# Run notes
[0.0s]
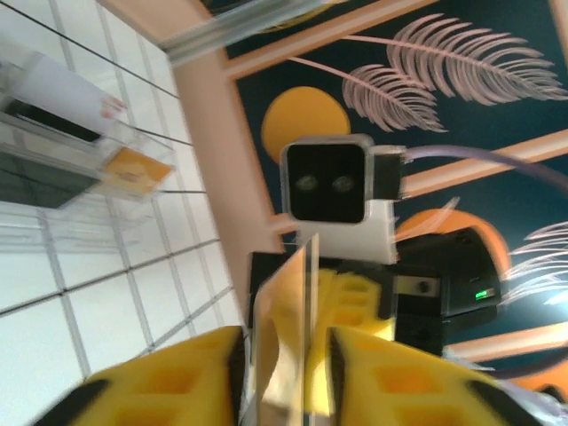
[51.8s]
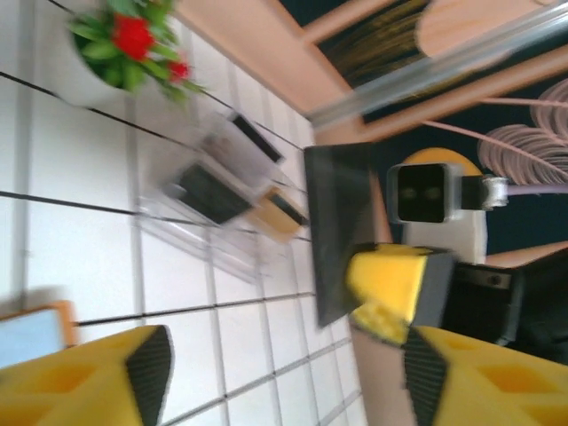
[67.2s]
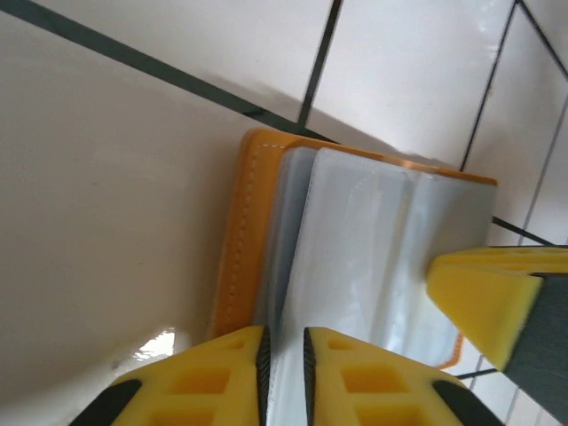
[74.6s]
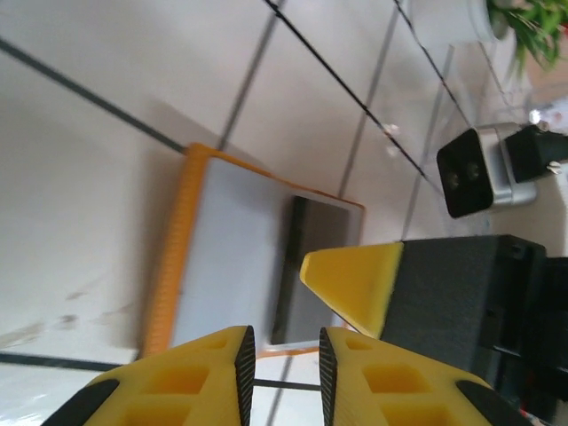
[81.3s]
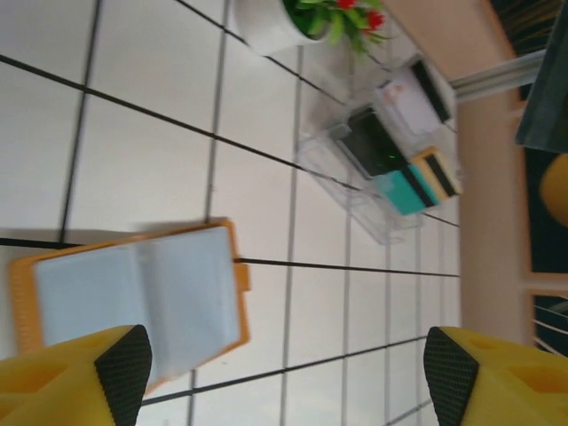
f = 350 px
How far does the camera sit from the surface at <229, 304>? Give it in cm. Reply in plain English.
Maybe 26.9 centimetres.

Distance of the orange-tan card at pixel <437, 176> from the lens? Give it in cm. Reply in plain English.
Depth: 40.8 centimetres.

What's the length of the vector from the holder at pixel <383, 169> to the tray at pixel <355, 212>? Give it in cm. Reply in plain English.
Approximately 7.1 centimetres.

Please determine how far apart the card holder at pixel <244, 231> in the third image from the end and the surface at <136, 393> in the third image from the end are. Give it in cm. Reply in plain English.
Around 4.3 centimetres, point to point.

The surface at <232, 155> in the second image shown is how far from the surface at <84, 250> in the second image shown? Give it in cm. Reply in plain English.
Somewhere around 16.9 centimetres.

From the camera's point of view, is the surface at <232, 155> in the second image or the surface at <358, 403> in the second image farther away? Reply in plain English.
It's the surface at <358, 403> in the second image.

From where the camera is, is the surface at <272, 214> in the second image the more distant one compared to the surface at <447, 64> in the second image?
No

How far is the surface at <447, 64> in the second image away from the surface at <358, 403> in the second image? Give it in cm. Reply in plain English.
Around 71.7 centimetres, point to point.

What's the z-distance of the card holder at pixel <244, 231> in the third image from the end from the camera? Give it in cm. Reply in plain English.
That's 9.0 centimetres.

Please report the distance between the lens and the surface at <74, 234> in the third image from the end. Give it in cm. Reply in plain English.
7.9 centimetres, roughly.

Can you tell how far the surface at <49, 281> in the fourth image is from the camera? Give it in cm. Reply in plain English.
13.1 centimetres.

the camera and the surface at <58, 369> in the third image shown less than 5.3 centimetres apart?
No

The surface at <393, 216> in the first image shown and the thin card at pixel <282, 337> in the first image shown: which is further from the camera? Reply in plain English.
The surface at <393, 216> in the first image shown, by depth.

